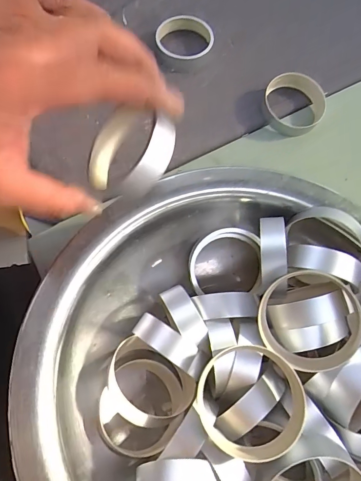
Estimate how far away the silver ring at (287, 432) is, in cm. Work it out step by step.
Edge pixels: (250, 345), (250, 463)
Actual size ~ 7.6 cm
Size in pixels = 463 - 345 = 118 px
Focal length ~ 350 px
Distance = focal length * actual size / size in pixels = 350 * 7.6 / 118 = 22.5 cm
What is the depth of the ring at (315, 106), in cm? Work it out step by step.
Edge pixels: (293, 72), (293, 137)
Actual size ~ 7.0 cm
Size in pixels = 137 - 72 = 65 px
Distance = focal length * actual size / size in pixels = 350 * 7.0 / 65 = 37.7 cm
